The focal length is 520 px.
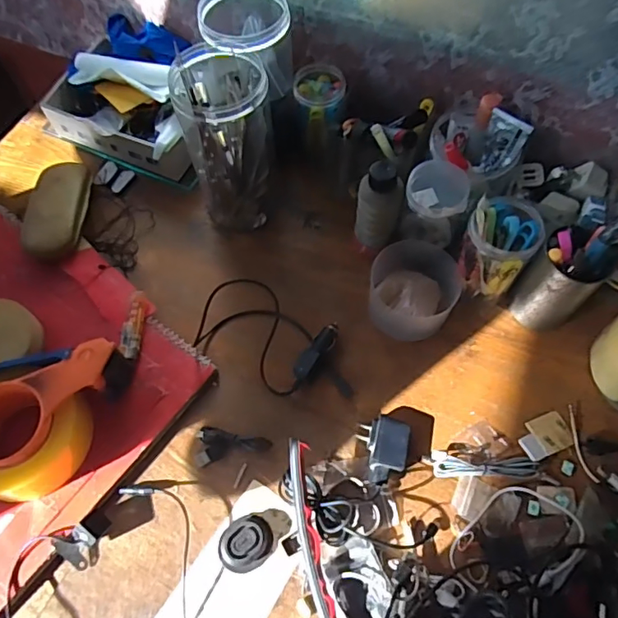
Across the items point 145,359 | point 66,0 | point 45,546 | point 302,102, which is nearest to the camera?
point 45,546

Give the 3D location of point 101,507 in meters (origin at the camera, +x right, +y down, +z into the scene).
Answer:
(-0.198, 0.190, 0.496)

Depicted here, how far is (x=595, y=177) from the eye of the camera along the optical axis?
1.852 feet

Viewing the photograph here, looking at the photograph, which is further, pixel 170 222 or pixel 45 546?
pixel 170 222

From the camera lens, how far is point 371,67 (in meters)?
0.621

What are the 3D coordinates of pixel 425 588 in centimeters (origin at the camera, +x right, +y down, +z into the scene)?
(10.3, 24.8, 45.9)

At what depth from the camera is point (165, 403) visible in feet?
1.755

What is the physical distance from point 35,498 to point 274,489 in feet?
0.736

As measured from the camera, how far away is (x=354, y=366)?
0.571 m

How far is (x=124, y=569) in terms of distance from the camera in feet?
1.566

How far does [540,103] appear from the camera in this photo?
0.573 m

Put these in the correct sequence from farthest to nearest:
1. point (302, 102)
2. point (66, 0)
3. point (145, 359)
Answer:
point (66, 0) → point (302, 102) → point (145, 359)

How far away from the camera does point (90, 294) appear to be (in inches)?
23.66

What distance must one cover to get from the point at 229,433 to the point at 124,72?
0.484m

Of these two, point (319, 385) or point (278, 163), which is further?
point (278, 163)

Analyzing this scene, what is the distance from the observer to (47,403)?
18.95 inches

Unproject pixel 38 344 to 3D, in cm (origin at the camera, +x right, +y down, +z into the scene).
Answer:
(-29.0, 3.8, 55.6)

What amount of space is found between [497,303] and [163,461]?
40.8 centimetres

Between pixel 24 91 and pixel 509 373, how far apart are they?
948mm

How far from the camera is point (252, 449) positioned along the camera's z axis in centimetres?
52.9

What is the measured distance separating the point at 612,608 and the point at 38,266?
679 millimetres

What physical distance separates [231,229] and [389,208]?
213 millimetres

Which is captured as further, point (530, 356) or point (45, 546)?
point (530, 356)
